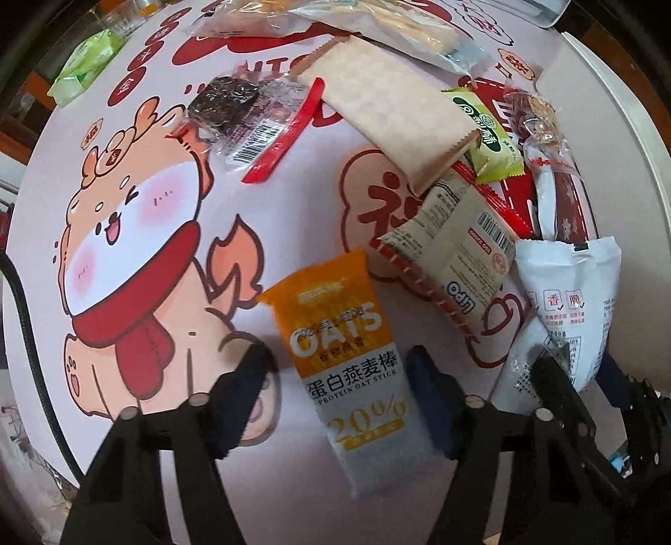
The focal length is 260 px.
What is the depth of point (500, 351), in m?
0.125
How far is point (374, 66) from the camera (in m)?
0.115
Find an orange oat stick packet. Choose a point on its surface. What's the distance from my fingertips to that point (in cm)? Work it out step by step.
Where the fingertips would meet: at (333, 351), depth: about 13.1 cm
Orange oat stick packet: at (348, 348), depth: about 10.4 cm
Forward = object depth - fingertip depth = 10.4 - 13.1 = -2.7 cm
Right of the fingertips: about 0.6 cm
Down from the fingertips: about -0.8 cm
Distance = sqrt(forward^2 + right^2 + down^2) = sqrt((-2.7)^2 + 0.6^2 + (-0.8)^2) = 2.9 cm
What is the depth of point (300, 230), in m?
0.131
